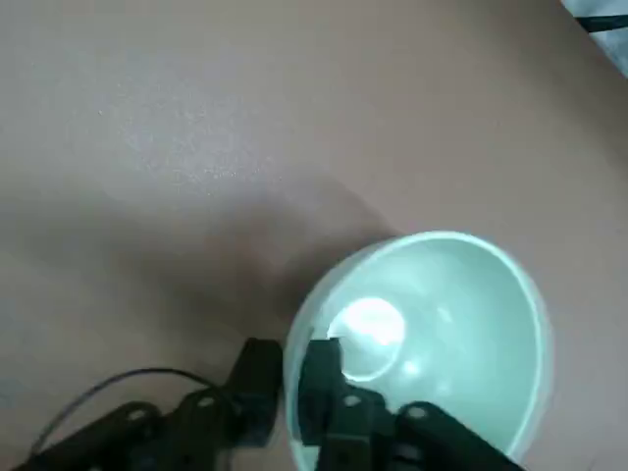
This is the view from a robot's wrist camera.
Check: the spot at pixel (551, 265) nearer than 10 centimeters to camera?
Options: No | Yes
No
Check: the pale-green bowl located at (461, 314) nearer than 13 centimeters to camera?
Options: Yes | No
No
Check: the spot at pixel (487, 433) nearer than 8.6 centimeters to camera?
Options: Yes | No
No
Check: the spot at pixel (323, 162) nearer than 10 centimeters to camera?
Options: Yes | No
No
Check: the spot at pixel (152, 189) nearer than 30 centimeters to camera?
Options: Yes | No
Yes
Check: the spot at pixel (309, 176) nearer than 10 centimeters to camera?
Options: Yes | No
No
